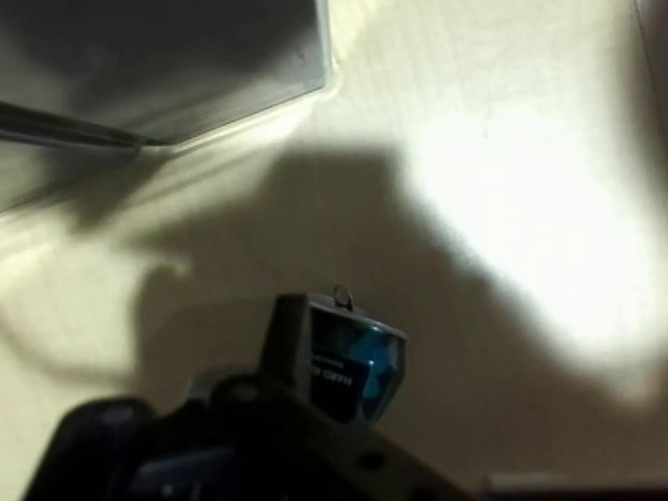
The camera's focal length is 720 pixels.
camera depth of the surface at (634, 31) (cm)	35.0
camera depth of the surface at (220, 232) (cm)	36.4
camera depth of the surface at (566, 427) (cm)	36.3
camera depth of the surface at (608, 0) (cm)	35.0
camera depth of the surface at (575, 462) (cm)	36.4
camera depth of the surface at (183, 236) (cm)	36.5
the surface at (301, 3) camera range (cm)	20.2
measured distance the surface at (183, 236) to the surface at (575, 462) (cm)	22.8
